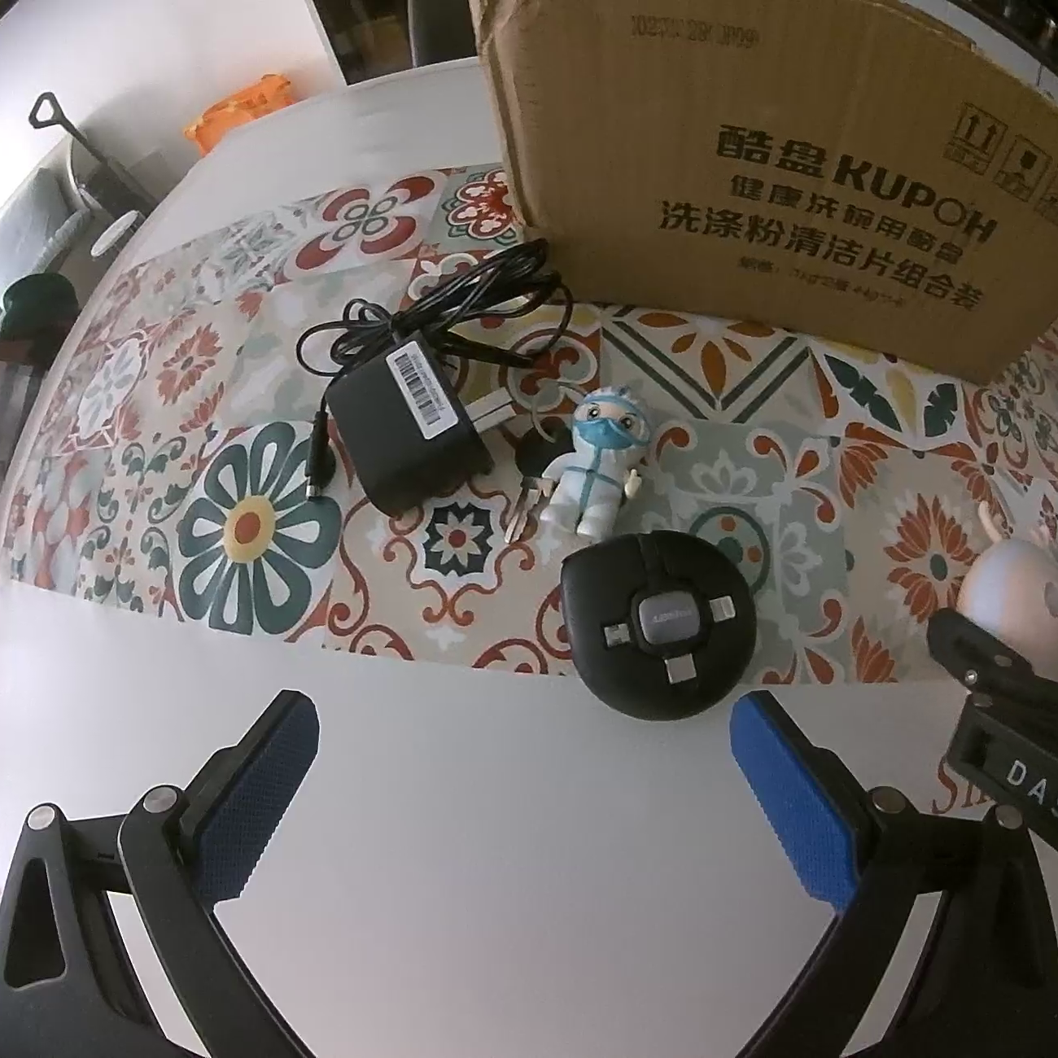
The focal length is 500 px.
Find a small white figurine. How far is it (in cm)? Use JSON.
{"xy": [586, 479], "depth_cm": 15.1}
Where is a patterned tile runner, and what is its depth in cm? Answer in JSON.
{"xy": [835, 468], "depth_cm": 16.0}
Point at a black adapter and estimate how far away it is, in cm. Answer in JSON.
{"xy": [409, 439], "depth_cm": 15.3}
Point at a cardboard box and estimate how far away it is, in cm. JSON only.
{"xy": [722, 207], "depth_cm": 12.6}
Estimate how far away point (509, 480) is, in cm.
17.5
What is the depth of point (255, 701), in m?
0.164
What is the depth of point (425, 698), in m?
0.157
